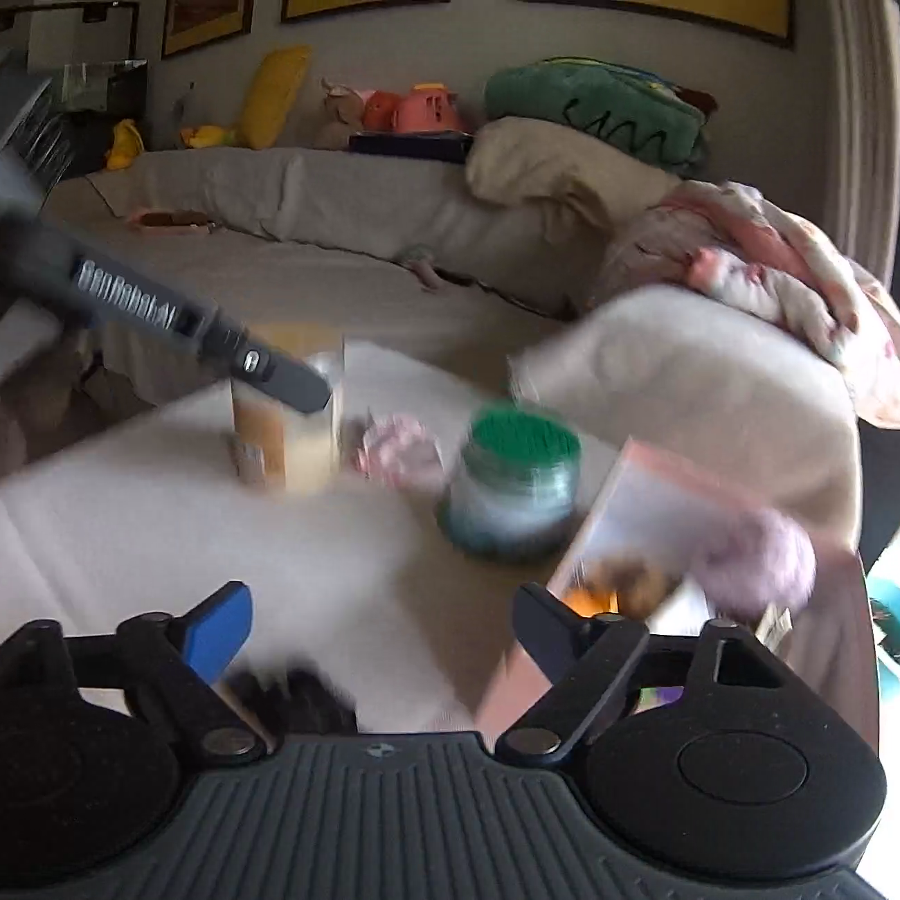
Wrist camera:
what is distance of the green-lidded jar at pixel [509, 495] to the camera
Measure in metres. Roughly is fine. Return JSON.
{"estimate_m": 0.27}
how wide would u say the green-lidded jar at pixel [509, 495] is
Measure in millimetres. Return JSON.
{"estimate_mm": 69}
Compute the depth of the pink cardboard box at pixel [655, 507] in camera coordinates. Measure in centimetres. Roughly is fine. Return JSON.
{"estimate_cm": 32}
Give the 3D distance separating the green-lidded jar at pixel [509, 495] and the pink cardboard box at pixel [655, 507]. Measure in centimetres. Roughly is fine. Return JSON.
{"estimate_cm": 13}
